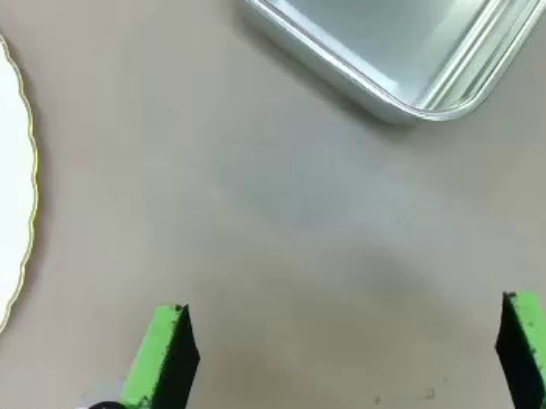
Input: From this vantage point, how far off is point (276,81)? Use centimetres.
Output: 25.4 cm.
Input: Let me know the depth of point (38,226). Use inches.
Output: 9.7 in.
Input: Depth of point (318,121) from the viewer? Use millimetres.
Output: 254 mm.
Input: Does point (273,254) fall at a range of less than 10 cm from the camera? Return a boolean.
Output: False
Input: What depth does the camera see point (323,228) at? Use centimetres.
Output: 25.2 cm.
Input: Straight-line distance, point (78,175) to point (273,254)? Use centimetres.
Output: 9.7 cm.
